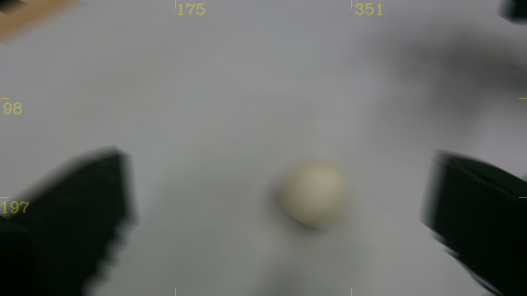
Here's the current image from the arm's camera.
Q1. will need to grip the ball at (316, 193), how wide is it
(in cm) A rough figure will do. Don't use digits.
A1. Four centimetres

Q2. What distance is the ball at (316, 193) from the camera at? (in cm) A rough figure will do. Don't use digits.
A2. Seventeen centimetres

